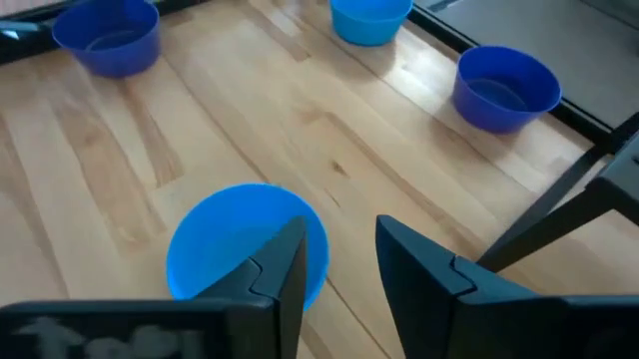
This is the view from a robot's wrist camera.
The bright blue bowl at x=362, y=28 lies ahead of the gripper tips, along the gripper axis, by 15.2 inches.
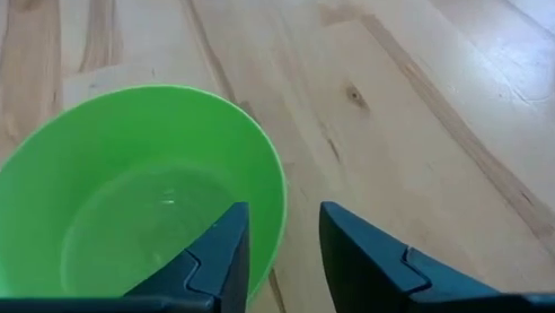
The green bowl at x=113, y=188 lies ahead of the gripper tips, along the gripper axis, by 2.9 inches.
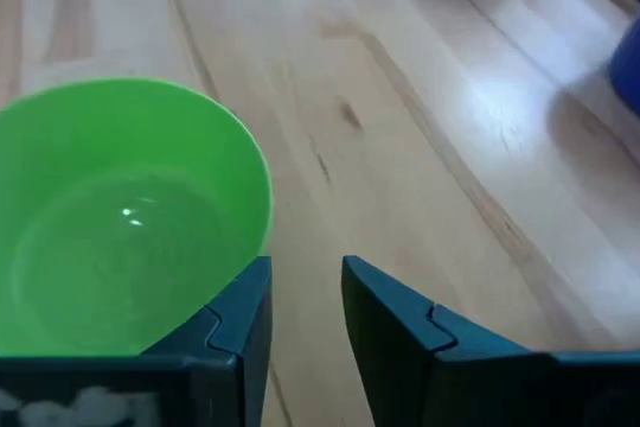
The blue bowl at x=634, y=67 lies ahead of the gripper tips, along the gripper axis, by 5.8 inches.
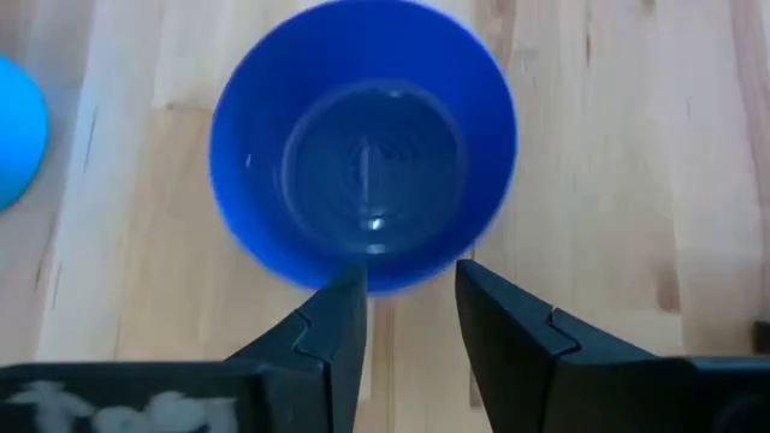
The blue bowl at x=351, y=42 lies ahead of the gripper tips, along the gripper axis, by 3.7 inches.
